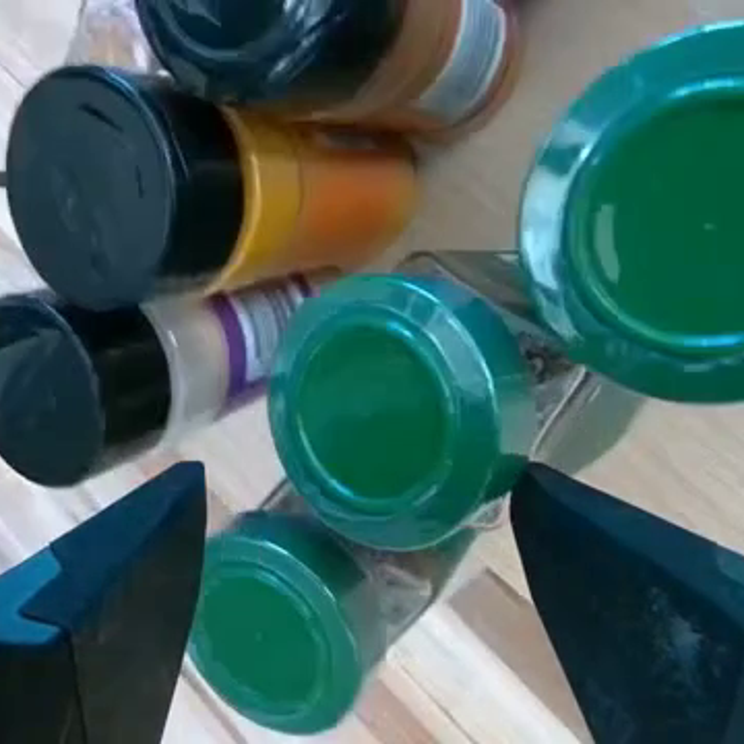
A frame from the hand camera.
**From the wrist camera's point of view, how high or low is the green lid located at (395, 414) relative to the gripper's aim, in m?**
0.015 up

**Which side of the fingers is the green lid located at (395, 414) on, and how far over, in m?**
0.004 right

